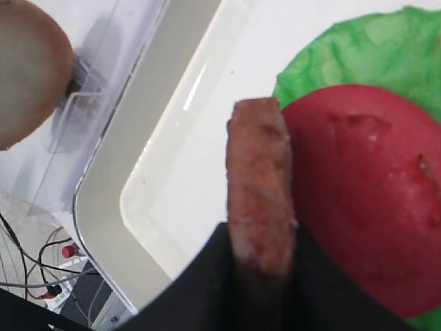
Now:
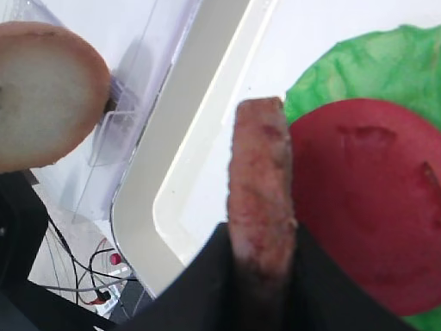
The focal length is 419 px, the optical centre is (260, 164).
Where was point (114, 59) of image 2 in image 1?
[78, 36]
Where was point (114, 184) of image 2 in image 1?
[76, 173]
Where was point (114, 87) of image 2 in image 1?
[78, 67]
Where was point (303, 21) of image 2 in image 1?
[292, 0]
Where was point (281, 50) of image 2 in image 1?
[266, 31]
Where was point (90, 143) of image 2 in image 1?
[48, 127]
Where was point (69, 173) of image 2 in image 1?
[23, 160]
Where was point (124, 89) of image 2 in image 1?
[90, 69]
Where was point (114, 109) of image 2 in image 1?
[78, 90]
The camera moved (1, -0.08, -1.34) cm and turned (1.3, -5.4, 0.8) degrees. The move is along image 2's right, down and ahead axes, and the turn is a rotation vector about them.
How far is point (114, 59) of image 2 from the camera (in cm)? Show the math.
In image 1: (78, 36)
Lens distortion: small
With the camera's turn undone = (78, 36) rotated by (-1.3, 5.4, -0.8) degrees = (123, 53)
Parallax in x = 123 - 114 = 9 px, too small to triangulate
Estimated depth ≈ 28.5 cm
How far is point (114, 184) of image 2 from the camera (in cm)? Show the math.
In image 1: (76, 173)
Lens distortion: small
With the camera's turn undone = (76, 173) rotated by (-1.3, 5.4, -0.8) degrees = (121, 184)
Parallax in x = 121 - 114 = 7 px, too small to triangulate
Estimated depth ≈ 28.4 cm
